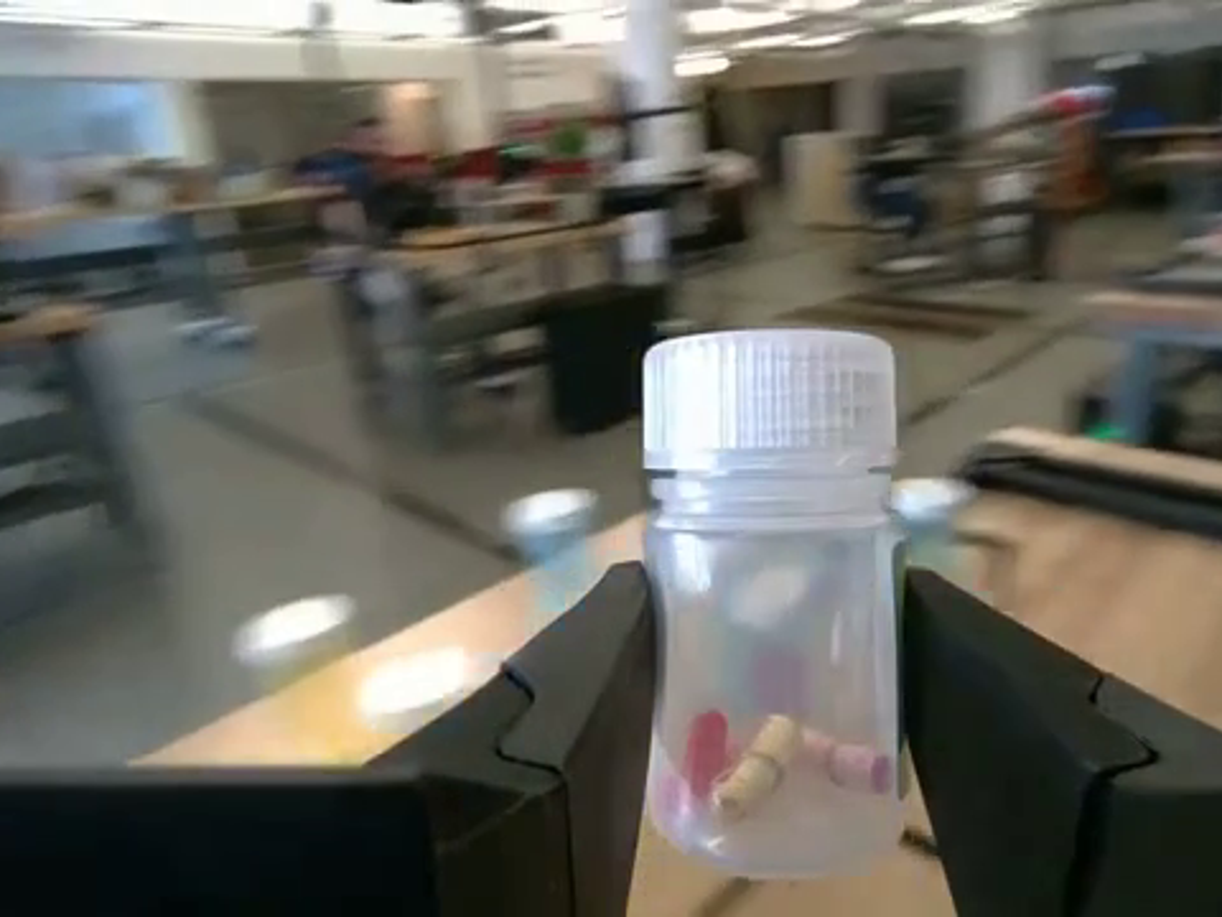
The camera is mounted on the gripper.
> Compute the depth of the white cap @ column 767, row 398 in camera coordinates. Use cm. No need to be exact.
10 cm
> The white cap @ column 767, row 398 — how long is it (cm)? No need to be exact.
3 cm
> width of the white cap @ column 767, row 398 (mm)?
16 mm
